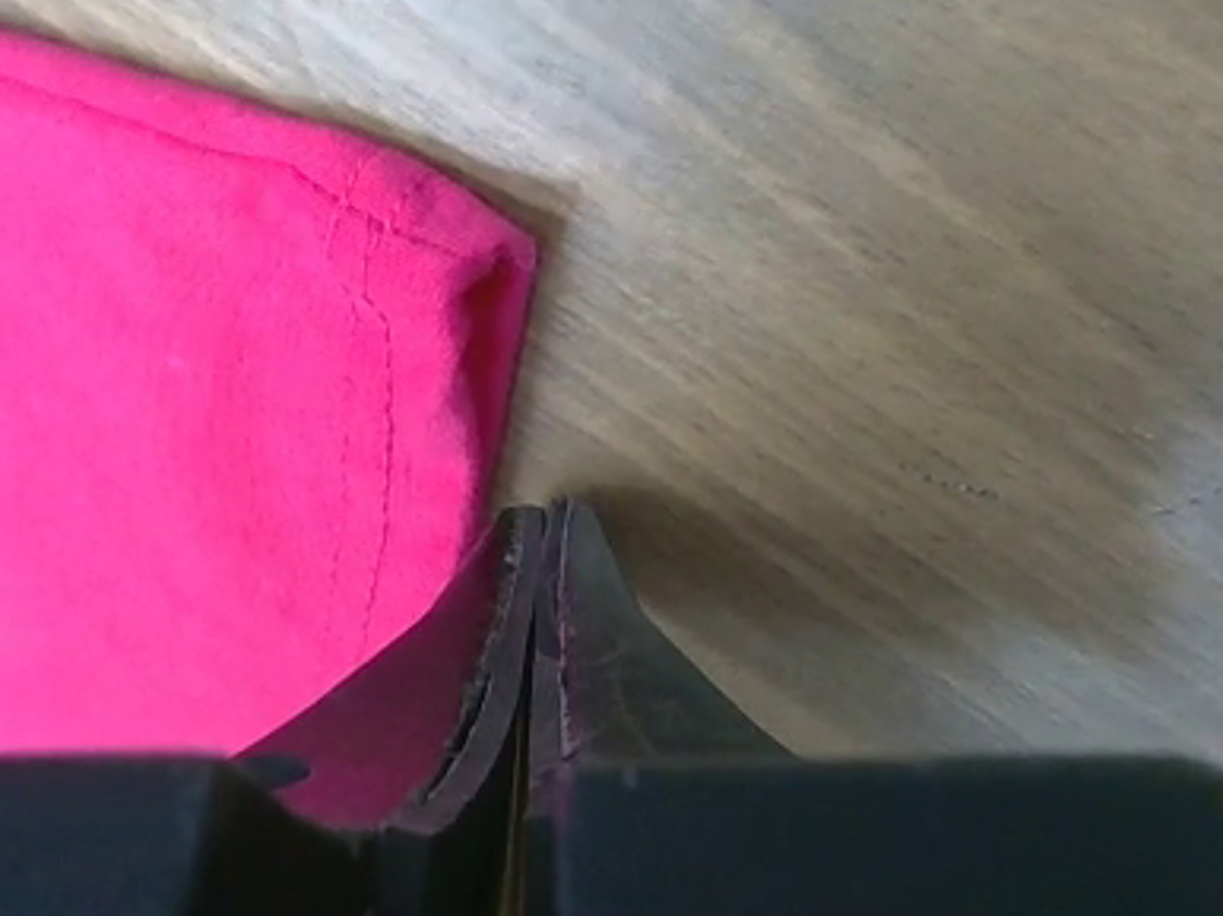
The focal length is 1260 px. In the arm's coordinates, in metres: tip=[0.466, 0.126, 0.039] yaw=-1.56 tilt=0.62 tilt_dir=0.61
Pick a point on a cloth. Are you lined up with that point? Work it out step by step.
Cloth: pixel (39, 397)
Going straight down, the gripper lands at: (559, 517)
Offset right in the image ≈ -0.082 m
Offset up in the image ≈ 0.004 m
Image right, in the arm's axes = (cos(yaw), sin(yaw)) = (cos(-1.56), sin(-1.56)) = (0.011, -1.000)
Image up, in the arm's axes = (-sin(yaw), cos(yaw)) = (1.000, 0.011)
Move = offset right * image right + offset up * image up = -0.082 * (0.011, -1.000) + 0.004 * (1.000, 0.011) = (0.003, 0.082) m
Target = tip + move = (0.466, 0.126) + (0.003, 0.082) = (0.469, 0.208) m
Distance to move = sqrt(0.003^2 + 0.082^2) = 0.082 m
Lined up (within 0.02 m)? 0.082 >= 0.02, so no
